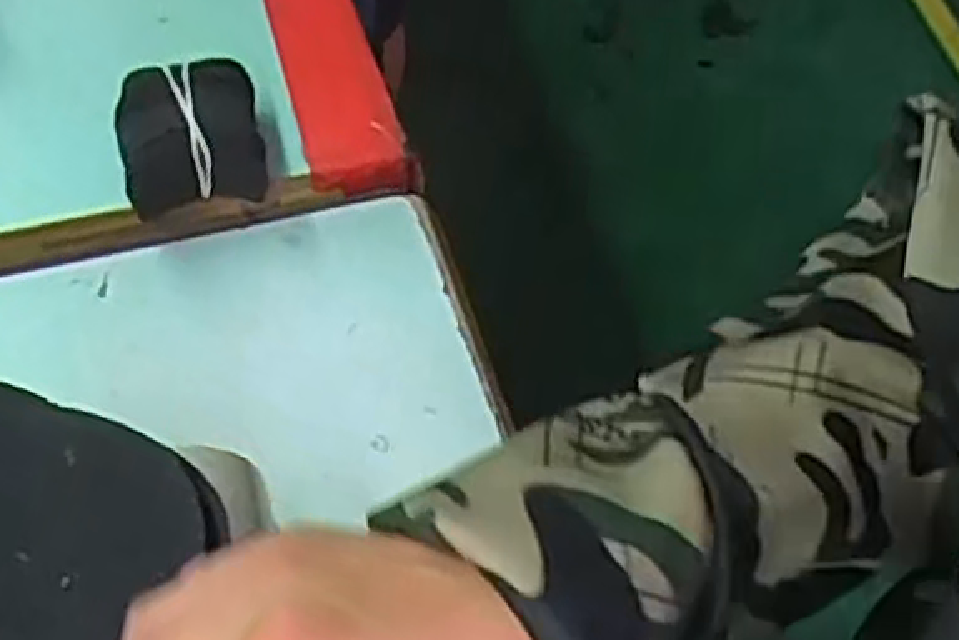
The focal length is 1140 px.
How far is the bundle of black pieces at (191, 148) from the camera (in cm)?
67.6
